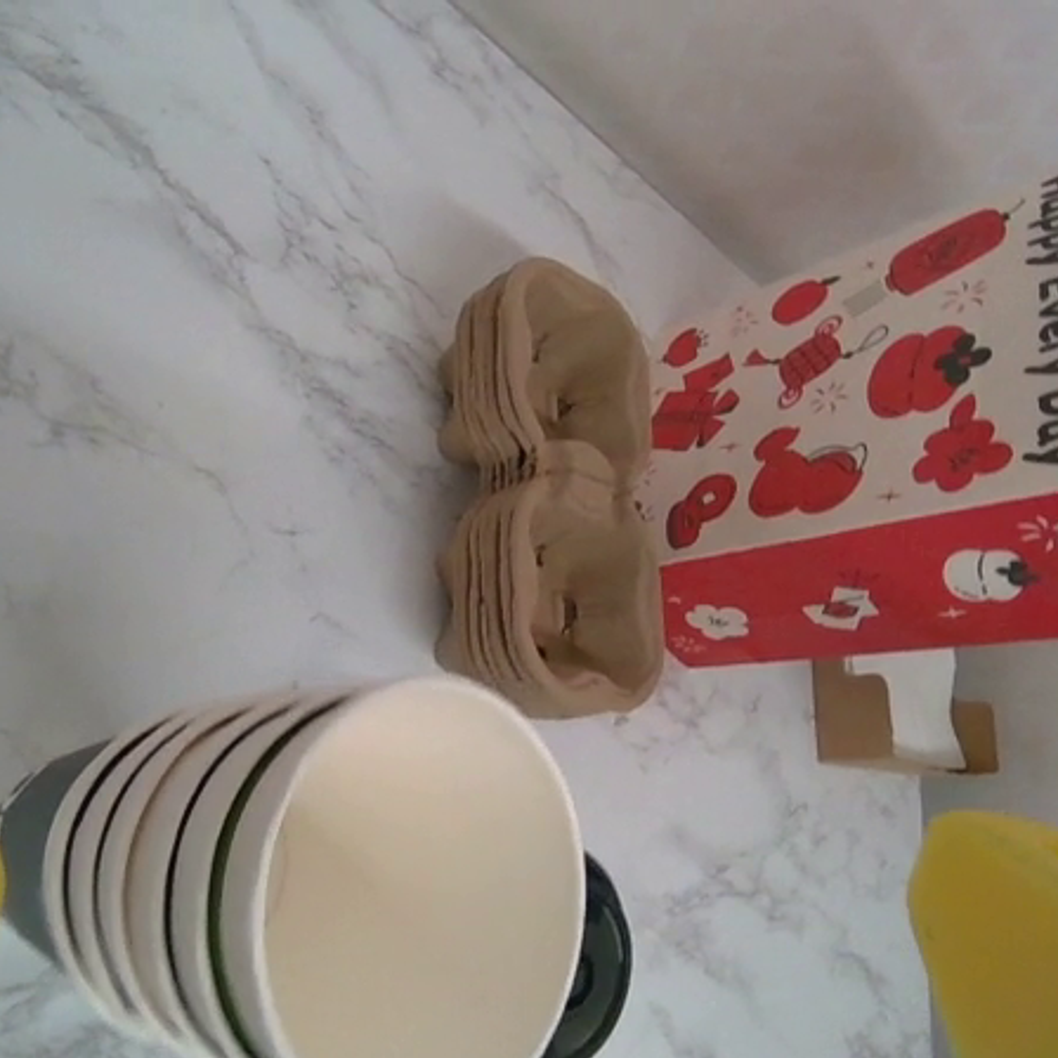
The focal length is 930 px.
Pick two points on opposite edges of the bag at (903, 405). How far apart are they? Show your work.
True span ≈ 22.9 cm
Edge pixels: (888, 239), (927, 645)
Span in the image = √((927 - 888)² + (645 - 239)²) = 408 px
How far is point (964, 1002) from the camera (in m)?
0.086
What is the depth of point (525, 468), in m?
0.419
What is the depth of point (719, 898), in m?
0.574
